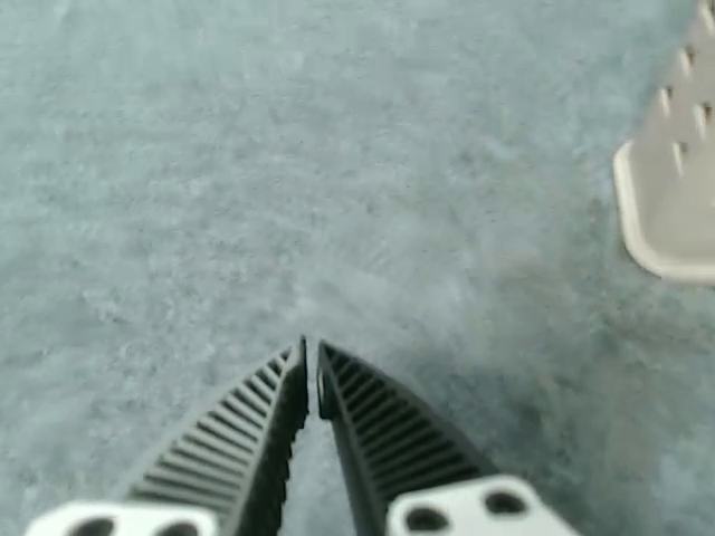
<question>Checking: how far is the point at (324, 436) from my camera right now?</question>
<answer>17.3 cm</answer>
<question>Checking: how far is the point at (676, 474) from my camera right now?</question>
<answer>15.8 cm</answer>
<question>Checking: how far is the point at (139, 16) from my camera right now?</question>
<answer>28.8 cm</answer>
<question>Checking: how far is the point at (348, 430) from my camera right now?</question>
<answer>9.4 cm</answer>
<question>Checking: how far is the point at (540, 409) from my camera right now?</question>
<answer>17.1 cm</answer>
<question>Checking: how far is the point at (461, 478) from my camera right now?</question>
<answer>8.0 cm</answer>
